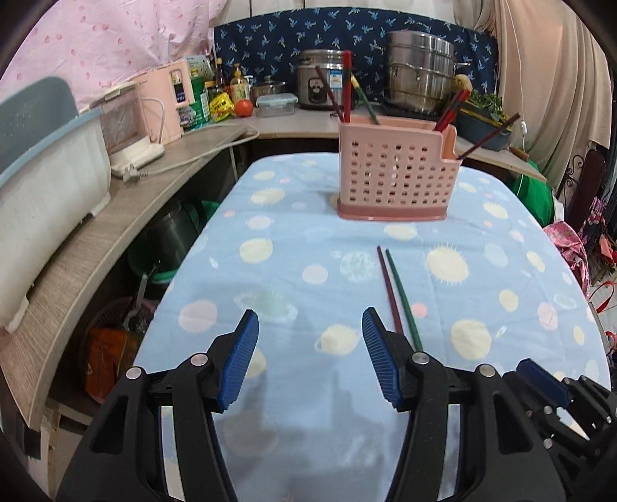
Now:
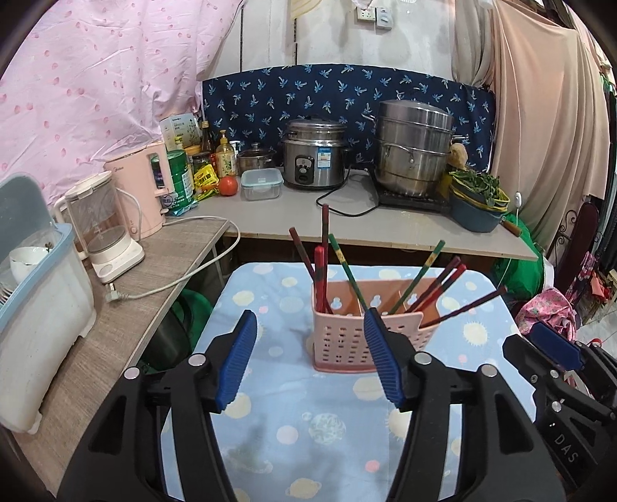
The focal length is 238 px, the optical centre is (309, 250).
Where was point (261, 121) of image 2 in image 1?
[273, 58]
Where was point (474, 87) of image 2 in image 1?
[476, 32]
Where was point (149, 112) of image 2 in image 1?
[165, 51]
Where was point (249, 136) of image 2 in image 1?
[261, 73]
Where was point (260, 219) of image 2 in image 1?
[277, 125]
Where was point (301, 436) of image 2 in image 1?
[331, 276]
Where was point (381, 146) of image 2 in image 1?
[390, 67]
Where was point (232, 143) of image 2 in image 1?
[245, 77]
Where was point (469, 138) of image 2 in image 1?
[473, 75]
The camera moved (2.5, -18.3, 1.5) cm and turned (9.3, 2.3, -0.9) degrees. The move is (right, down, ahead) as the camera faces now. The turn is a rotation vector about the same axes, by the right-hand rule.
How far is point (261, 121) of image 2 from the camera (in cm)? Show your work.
Same point in image 1: (273, 58)
Lens distortion: too large to triangulate
Estimated depth ≈ 101.1 cm
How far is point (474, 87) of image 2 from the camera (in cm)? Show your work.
Same point in image 1: (476, 32)
Lens distortion: too large to triangulate
Estimated depth ≈ 72.4 cm
